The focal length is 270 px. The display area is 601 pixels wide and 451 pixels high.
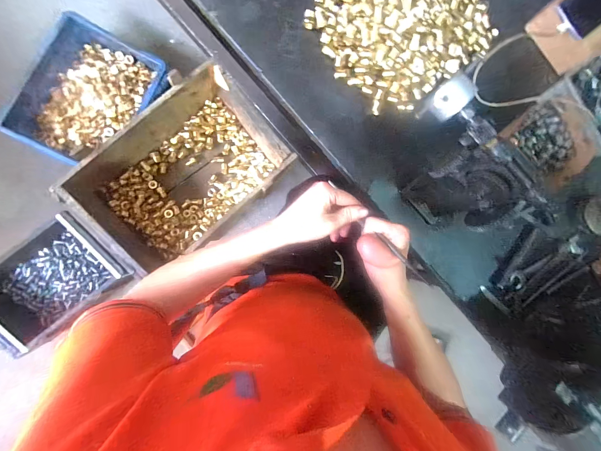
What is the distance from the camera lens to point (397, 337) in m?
0.373

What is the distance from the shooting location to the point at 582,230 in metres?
0.527

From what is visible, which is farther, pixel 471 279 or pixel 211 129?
pixel 211 129

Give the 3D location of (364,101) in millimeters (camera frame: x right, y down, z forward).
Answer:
(109, -210, 456)

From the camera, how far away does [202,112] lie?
0.573m

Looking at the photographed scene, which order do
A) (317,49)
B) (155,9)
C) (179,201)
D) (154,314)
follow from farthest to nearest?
(155,9) > (179,201) > (317,49) > (154,314)

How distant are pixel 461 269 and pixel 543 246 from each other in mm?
171

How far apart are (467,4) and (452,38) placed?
8.0 cm

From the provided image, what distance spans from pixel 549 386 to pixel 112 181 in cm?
86.2

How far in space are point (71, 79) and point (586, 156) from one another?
134.7 centimetres

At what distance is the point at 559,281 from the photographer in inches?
20.58

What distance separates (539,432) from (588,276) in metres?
0.317

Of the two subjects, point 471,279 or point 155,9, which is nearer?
point 471,279

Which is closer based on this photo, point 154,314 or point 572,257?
point 154,314

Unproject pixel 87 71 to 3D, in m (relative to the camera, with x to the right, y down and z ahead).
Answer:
(-0.674, -0.488, 0.847)

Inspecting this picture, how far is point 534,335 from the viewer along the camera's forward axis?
1.575ft

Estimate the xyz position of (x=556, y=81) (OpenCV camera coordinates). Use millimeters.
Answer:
(475, -267, 496)

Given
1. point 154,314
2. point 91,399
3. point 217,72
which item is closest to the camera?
point 91,399

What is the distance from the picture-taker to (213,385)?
0.208 metres

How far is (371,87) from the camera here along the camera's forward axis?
45.6 cm

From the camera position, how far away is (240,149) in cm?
60.6

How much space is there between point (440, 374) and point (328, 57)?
507 mm

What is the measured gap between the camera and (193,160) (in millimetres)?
604
